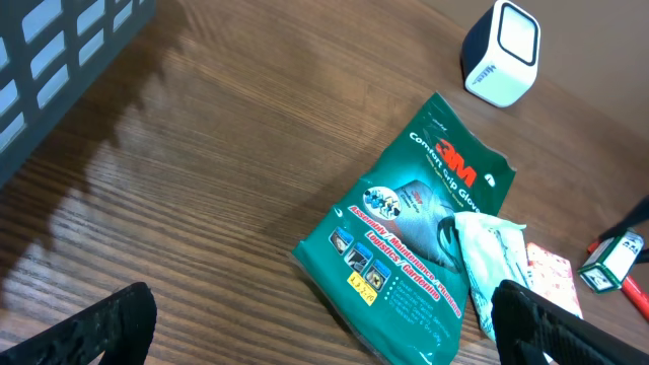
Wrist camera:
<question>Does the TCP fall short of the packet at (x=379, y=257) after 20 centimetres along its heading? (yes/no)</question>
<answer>No.</answer>
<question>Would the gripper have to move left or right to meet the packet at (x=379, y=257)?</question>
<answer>Right.</answer>
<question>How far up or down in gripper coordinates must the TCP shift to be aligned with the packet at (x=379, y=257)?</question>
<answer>Down: 7.7 centimetres.</answer>
